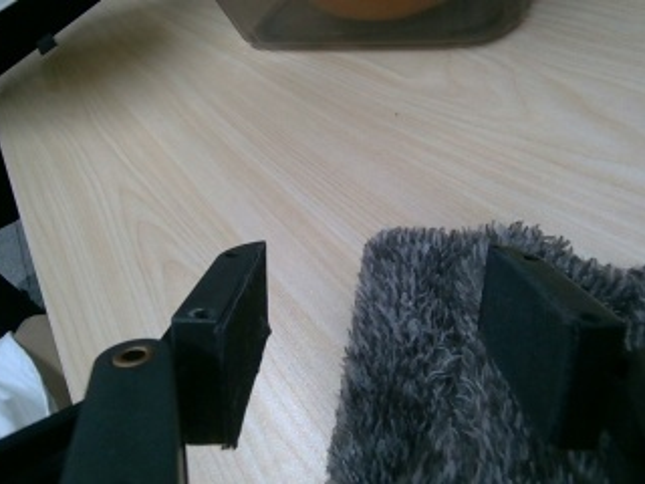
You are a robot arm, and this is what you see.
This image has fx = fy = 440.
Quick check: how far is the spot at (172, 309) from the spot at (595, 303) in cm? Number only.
18.1
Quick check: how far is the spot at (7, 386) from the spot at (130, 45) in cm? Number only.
30.8
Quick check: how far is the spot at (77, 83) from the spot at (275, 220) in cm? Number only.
31.6
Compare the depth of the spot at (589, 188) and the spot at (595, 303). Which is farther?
spot at (589, 188)
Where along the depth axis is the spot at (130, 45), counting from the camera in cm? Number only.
41.2
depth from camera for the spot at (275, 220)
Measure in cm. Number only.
21.4
